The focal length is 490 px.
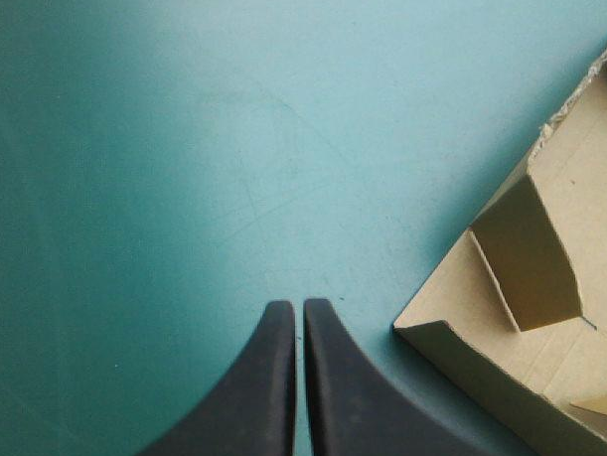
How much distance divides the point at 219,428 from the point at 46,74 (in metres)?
0.418

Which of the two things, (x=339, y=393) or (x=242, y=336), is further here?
(x=242, y=336)

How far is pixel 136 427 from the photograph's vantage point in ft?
1.080

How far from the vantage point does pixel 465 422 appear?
349 millimetres

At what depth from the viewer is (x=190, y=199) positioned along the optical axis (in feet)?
1.242

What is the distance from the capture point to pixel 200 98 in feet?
1.333

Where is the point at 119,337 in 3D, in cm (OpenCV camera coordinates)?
(-12.8, 7.6, 34.4)

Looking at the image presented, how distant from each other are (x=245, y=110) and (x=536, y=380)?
301 mm

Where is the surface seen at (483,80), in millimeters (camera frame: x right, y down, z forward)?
(159, -131, 437)

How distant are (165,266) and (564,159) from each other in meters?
0.338

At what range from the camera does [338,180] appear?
39.5cm

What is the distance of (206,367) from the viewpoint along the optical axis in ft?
1.128

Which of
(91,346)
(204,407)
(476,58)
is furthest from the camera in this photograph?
(476,58)

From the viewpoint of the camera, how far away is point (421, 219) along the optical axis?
15.40 inches

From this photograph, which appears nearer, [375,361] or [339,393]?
[339,393]

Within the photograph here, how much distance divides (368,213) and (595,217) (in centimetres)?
18.5

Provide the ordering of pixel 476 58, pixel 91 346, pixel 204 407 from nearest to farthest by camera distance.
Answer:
pixel 204 407 < pixel 91 346 < pixel 476 58

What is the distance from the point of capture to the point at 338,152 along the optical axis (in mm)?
402

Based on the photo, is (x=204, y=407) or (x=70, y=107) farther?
(x=70, y=107)

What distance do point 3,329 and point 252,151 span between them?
21.8 cm

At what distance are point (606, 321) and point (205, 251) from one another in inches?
12.00

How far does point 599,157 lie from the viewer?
423mm

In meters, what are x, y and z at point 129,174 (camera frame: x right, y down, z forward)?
(-0.136, -0.042, 0.381)
